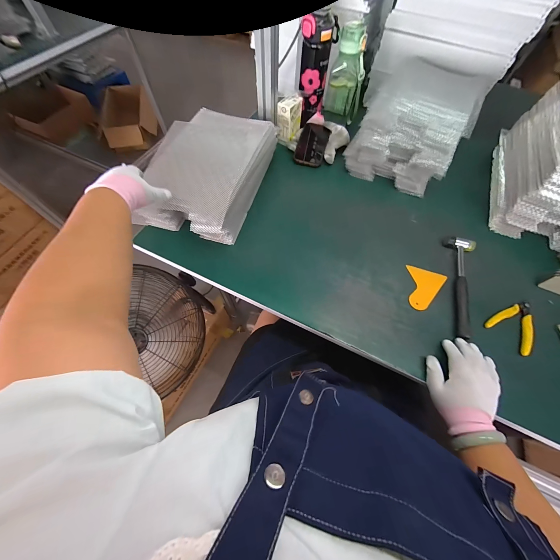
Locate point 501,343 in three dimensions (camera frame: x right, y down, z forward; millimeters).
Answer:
(423, 121, 450)

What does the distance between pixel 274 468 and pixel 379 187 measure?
66.7 centimetres

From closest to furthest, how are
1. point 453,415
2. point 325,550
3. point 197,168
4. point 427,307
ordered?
point 325,550, point 453,415, point 427,307, point 197,168

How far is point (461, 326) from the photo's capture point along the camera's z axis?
1.501 feet

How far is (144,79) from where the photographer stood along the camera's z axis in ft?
4.442

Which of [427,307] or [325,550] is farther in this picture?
[427,307]

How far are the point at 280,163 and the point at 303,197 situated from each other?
0.137 m

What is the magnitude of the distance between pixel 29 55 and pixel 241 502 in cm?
170.1

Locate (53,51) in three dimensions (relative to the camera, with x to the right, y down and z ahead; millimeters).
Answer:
(-991, -1000, 1029)

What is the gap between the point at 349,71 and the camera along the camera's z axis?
0.615m

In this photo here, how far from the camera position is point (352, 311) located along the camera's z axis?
1.580 ft

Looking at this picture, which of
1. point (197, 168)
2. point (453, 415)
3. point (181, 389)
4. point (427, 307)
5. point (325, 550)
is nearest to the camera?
point (325, 550)

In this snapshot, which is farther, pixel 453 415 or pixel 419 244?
pixel 419 244

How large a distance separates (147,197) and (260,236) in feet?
0.889

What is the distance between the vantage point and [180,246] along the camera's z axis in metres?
0.541

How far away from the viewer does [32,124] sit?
1548 millimetres

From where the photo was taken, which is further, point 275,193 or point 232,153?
point 275,193

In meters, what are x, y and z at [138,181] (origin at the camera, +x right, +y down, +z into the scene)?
(-0.229, -0.160, 0.381)

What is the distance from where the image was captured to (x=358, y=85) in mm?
634

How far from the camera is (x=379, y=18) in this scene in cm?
71.9

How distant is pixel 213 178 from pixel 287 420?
0.501 metres

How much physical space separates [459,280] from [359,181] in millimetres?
348

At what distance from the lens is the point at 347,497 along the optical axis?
16.7cm
